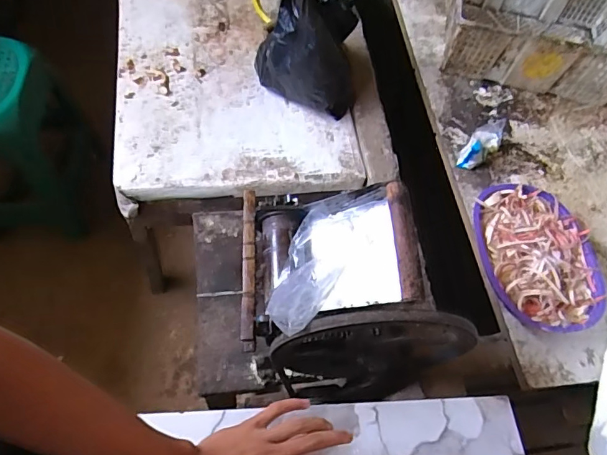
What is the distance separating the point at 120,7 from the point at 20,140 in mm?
454

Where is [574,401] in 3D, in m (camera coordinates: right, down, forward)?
(0.571, 0.367, 1.005)

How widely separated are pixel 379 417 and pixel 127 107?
0.88m

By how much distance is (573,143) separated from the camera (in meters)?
1.16

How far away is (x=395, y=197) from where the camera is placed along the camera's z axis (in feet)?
2.04

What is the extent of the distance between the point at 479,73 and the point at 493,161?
0.866ft

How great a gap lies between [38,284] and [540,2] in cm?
173.9

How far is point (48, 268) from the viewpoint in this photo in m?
1.50

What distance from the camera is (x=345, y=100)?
1.12 metres

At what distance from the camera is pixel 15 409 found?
336mm

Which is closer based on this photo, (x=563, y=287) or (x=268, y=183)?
(x=563, y=287)

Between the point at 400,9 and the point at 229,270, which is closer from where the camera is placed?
the point at 229,270

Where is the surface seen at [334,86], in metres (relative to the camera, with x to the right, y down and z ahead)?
(0.070, -0.316, 1.073)

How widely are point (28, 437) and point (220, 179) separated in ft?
2.35

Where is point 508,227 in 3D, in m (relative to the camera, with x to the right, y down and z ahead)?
(0.394, 0.001, 0.923)

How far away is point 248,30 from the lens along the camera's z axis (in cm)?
128.3

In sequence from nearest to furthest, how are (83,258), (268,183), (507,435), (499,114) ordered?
(507,435)
(268,183)
(499,114)
(83,258)

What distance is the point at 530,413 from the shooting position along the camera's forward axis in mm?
1021

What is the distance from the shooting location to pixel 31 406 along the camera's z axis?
0.34m

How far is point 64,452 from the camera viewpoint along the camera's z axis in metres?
0.38

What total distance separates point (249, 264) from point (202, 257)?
0.862 ft

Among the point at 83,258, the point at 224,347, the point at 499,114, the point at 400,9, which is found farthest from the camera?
the point at 83,258

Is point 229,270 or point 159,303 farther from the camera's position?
point 159,303
